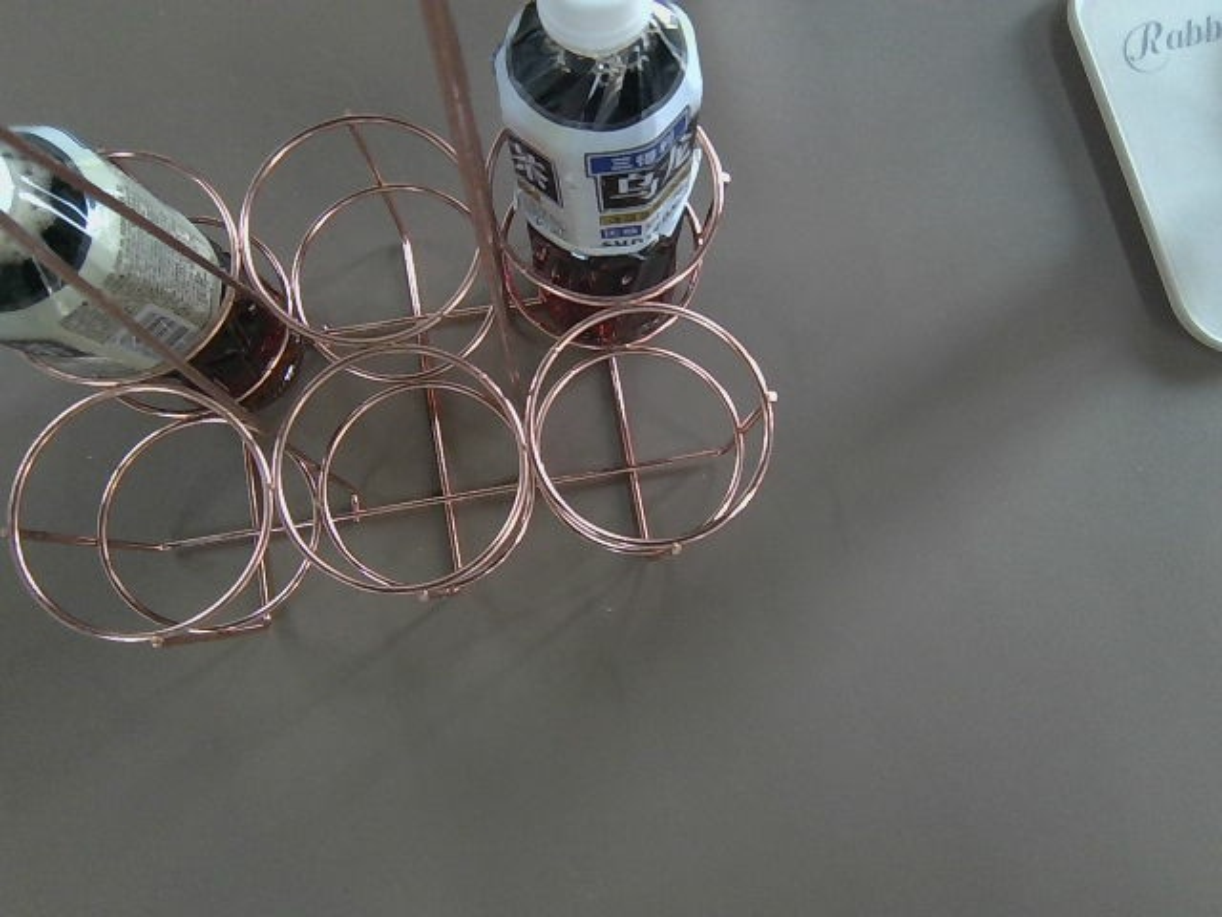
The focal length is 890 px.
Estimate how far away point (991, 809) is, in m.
0.406
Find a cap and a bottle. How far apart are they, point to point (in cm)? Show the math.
Cap: pixel (587, 29), depth ≈ 23.1 cm
Bottle: pixel (600, 85), depth ≈ 24.9 cm
Offset across the image ≈ 0.7 cm
Depth offset = 24.9 − 23.1 = 1.8 cm
Straight-line distance = √(offset across the image² + depth offset²) = √(0.7² + 1.8²) = 1.9 cm
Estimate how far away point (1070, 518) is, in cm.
42.8
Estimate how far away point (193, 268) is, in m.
0.300
